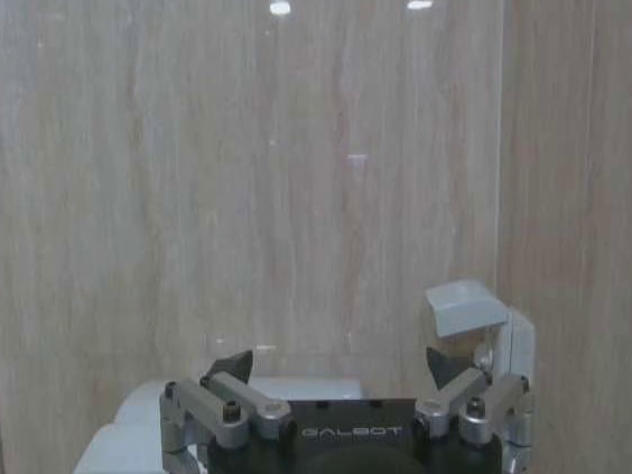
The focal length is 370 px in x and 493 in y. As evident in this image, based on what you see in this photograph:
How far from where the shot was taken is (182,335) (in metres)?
0.748

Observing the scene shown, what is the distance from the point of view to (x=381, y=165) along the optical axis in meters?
0.691

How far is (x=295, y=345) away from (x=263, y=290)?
0.343 ft

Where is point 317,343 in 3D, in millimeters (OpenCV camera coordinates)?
(4, 160, 723)

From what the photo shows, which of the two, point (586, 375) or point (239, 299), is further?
point (239, 299)

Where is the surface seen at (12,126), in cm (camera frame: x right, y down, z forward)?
(-60.6, -16.6, 73.9)

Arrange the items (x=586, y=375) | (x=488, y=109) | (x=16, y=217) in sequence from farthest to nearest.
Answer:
(x=16, y=217), (x=488, y=109), (x=586, y=375)

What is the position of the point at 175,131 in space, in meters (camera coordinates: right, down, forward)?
(-0.273, -0.154, 0.715)

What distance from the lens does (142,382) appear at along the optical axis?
2.501 feet

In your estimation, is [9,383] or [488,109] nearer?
[488,109]

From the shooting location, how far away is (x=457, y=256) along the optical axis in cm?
68.7

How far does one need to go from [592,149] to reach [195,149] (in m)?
0.640

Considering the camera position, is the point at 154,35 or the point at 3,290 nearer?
the point at 154,35

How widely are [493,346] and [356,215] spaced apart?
0.296 metres

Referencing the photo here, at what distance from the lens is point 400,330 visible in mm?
706

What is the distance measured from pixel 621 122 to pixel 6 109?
1018mm

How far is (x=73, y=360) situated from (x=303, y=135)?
1.984 feet

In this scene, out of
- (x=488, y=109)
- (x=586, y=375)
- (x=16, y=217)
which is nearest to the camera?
(x=586, y=375)

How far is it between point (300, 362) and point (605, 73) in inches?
23.20

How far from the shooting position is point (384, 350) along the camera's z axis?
71.0 cm

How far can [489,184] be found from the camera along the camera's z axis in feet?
2.216

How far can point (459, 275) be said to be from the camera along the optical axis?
0.689 meters

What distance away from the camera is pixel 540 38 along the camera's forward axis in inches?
21.19
